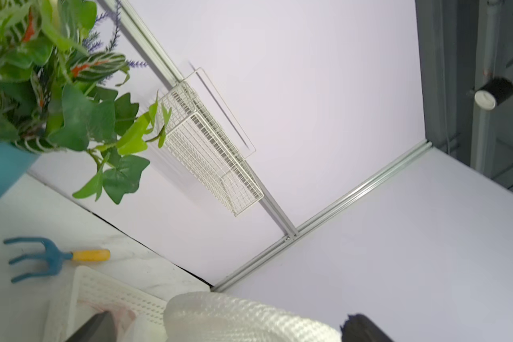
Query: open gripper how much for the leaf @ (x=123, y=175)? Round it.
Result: 6cm
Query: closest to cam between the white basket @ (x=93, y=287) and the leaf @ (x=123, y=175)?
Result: The leaf
